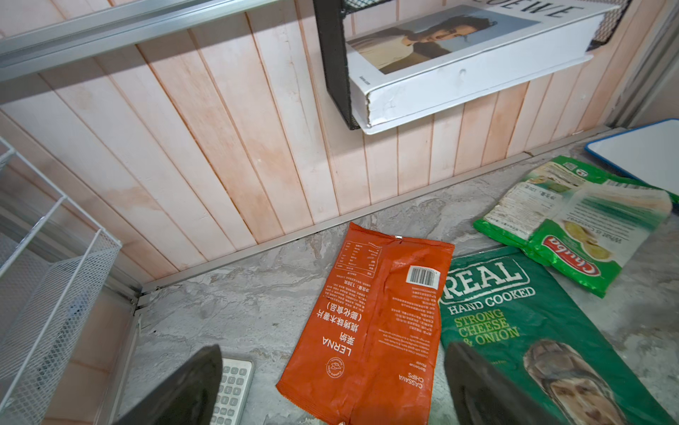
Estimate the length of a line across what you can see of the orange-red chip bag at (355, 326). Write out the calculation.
Real size ≈ 19.0 cm
Opposite edges: (309, 317), (438, 344)
Size in the image = sqrt((438 - 309)^2 + (344 - 317)^2) = 132 px
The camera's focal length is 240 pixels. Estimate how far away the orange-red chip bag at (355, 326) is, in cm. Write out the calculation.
Depth = focal length * real size / size in the image = 240 * 19.0 / 132 = 34.5 cm
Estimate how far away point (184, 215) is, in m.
0.449
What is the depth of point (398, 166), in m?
0.498
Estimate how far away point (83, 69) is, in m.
0.289
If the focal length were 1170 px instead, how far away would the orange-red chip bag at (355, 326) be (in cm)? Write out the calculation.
Depth = focal length * real size / size in the image = 1170 * 19.0 / 132 = 168.4 cm
